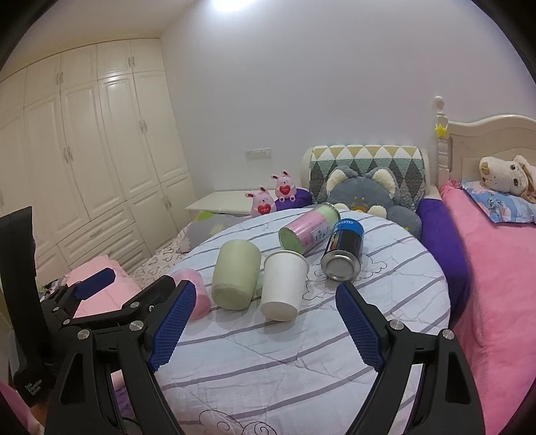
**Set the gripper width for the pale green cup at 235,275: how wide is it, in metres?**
About 0.070 metres

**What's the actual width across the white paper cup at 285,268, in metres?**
About 0.058 metres

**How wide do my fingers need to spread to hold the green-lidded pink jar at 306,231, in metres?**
About 0.064 metres

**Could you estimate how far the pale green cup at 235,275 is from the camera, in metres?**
About 0.295 metres

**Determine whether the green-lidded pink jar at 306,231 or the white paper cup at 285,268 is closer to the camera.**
The white paper cup

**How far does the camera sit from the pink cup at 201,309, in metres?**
About 0.295 metres

